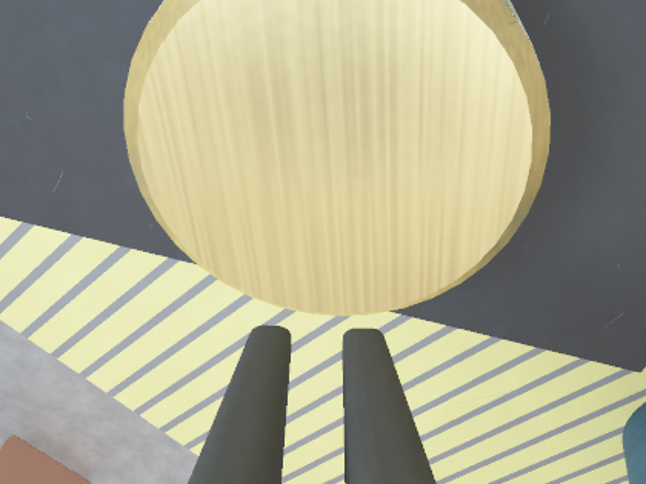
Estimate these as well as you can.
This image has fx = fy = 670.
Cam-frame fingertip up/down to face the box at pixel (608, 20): up
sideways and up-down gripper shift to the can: right: 0 centimeters, up: 3 centimeters
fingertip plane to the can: 3 centimeters
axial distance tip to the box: 6 centimeters
